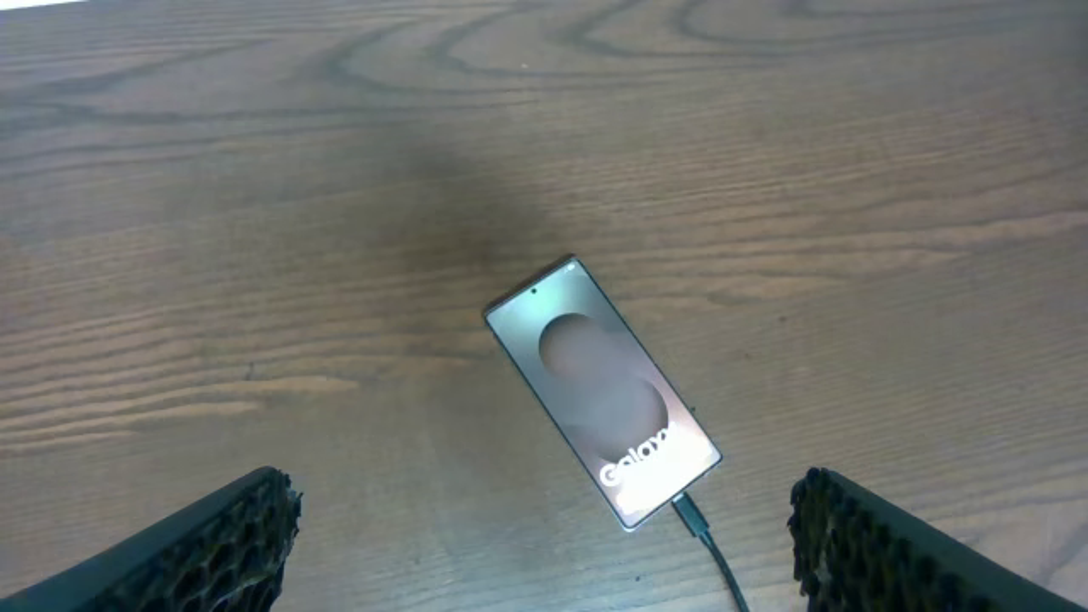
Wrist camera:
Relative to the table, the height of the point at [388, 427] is 0 mm.
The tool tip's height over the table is 256 mm.
